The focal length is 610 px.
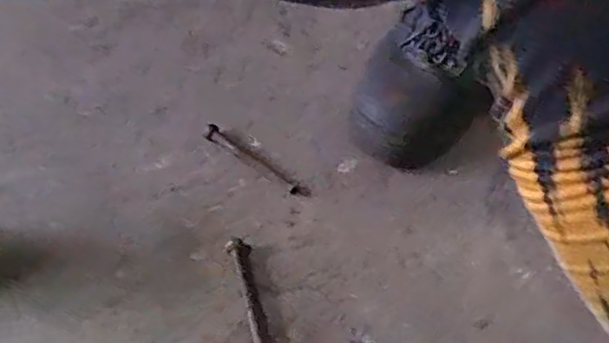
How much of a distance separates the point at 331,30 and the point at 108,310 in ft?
1.108

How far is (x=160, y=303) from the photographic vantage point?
45.9cm

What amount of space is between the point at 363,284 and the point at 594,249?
0.793ft

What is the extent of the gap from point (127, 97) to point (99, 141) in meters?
0.053

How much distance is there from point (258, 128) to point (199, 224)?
4.15 inches

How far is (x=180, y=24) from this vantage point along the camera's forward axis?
611mm

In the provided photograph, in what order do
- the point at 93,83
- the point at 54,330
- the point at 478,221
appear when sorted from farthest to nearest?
the point at 93,83 > the point at 478,221 > the point at 54,330

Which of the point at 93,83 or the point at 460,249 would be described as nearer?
the point at 460,249

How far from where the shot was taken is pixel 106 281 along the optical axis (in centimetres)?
47.0

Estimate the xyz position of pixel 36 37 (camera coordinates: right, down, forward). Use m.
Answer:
(-0.257, -0.128, 0.599)

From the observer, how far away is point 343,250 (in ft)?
1.593

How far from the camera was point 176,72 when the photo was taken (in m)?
0.585

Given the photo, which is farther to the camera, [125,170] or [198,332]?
[125,170]

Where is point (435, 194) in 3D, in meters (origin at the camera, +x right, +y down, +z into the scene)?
(0.111, 0.019, 0.512)

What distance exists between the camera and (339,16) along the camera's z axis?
2.022 feet

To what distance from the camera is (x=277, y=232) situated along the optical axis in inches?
19.38

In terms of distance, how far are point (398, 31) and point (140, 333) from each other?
325 millimetres

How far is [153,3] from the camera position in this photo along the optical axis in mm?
623

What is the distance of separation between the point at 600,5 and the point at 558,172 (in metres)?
0.070

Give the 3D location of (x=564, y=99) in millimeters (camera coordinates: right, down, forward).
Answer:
(95, -26, 224)

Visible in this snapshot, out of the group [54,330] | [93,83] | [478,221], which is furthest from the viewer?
[93,83]

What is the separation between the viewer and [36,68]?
0.575 m

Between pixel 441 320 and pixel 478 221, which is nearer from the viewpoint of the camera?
pixel 441 320
